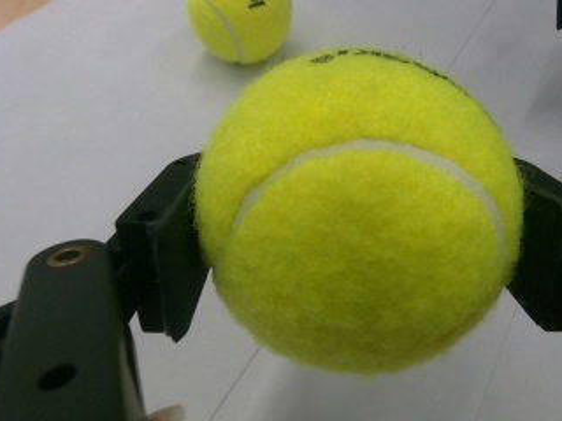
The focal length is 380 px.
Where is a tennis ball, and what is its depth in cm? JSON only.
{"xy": [359, 193], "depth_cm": 6.5}
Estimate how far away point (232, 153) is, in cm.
7.3
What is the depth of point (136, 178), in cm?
21.3
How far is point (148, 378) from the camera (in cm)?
15.8
